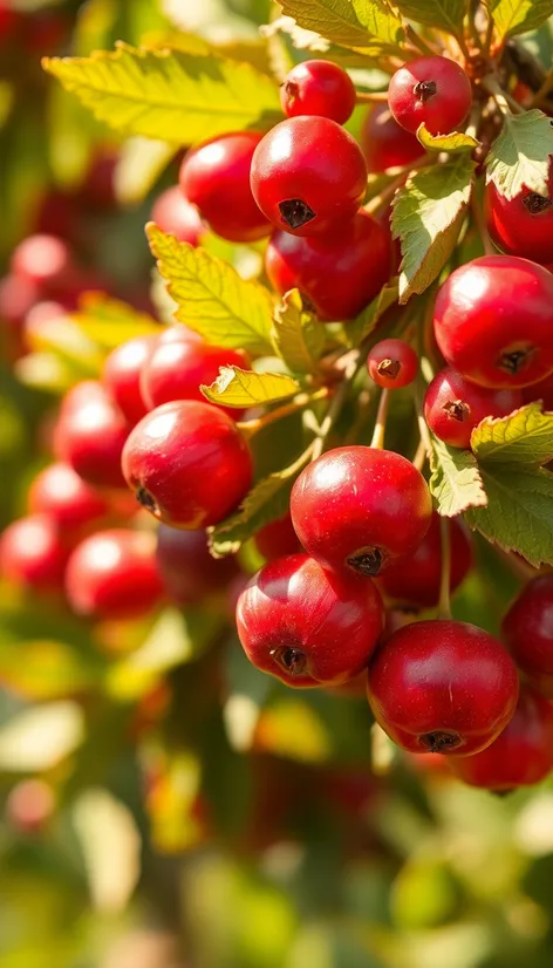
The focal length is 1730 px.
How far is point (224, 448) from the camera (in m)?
0.17
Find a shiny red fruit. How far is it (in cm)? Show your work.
Pixel: (443, 687)
Edge pixels: (368, 681), (517, 694)
Size in pixels = √((517 − 368)² + (694 − 681)²) = 150 px
Actual size ≈ 1.4 cm
Depth = focal length × actual size / size in pixels = 1730 × 1.4 / 150 = 16.1 cm
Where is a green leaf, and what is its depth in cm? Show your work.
Pixel: (169, 91)
Edge pixels: (45, 68), (279, 108)
Size in pixels = √((279 − 45)² + (108 − 68)²) = 237 px
Actual size ≈ 2.7 cm
Depth = focal length × actual size / size in pixels = 1730 × 2.7 / 237 = 19.7 cm
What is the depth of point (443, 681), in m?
0.16
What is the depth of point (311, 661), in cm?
16.5
